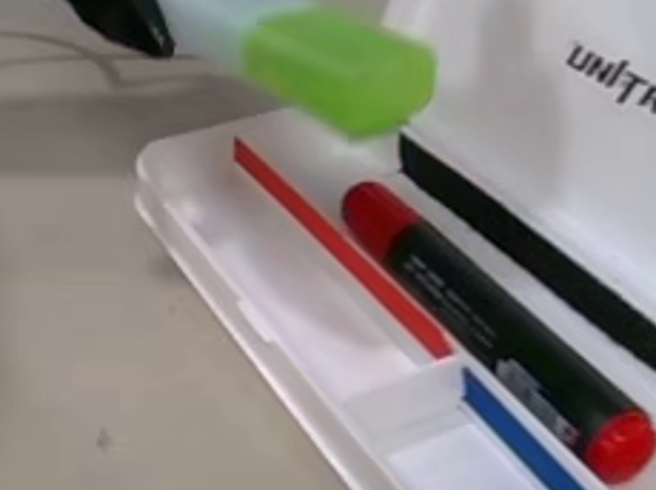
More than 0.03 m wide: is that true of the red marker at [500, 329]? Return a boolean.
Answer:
False
